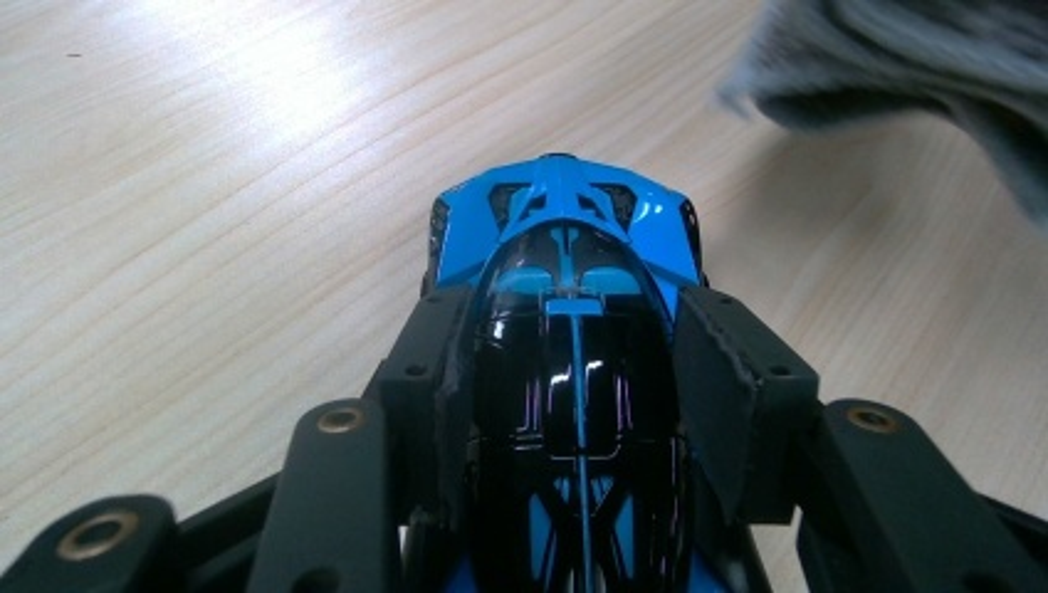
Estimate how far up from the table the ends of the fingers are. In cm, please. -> 2.7
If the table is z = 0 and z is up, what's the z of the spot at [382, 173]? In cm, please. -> 0.0
